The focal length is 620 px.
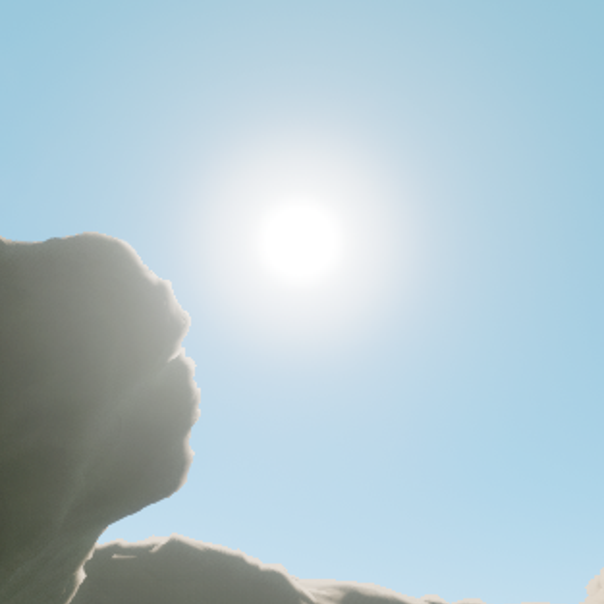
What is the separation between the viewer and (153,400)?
92.1 feet

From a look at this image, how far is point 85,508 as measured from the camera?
22930mm

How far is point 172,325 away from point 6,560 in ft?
38.8

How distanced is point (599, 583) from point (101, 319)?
35235 millimetres

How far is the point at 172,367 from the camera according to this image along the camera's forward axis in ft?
101

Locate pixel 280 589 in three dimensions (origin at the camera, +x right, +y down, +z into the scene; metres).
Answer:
(-2.18, 24.38, 52.67)

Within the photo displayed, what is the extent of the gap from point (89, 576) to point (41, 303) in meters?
37.5

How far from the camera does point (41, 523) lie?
1726 cm

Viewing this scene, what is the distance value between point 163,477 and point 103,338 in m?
9.66

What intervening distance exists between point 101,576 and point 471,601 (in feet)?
125

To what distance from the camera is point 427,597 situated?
6612 centimetres

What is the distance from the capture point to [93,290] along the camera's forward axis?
66.8ft

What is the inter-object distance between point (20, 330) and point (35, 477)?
14.0ft

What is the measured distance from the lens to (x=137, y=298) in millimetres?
23769

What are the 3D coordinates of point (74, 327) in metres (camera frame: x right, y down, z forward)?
(-7.11, 0.80, 18.30)

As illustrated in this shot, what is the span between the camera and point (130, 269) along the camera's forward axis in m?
25.0

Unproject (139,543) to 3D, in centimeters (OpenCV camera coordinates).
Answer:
(-1399, 2046, 5105)

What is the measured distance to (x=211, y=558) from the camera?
50.7 m
